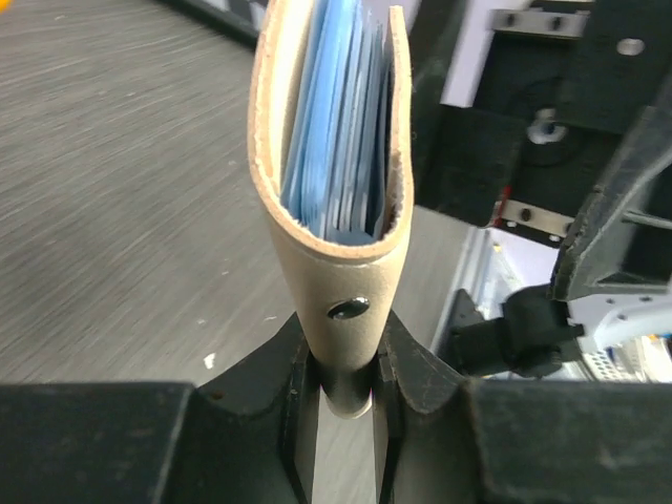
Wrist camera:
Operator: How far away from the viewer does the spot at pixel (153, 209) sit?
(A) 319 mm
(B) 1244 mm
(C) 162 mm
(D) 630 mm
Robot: (A)
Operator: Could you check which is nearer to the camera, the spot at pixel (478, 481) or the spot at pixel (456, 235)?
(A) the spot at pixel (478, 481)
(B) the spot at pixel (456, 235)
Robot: (A)
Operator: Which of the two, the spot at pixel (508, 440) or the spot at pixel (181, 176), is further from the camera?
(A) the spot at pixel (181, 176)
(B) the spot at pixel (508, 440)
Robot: (A)
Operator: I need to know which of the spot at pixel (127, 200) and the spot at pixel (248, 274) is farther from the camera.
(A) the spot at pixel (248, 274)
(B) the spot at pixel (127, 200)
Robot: (A)
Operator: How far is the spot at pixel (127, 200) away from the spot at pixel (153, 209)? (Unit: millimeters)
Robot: 18 mm.
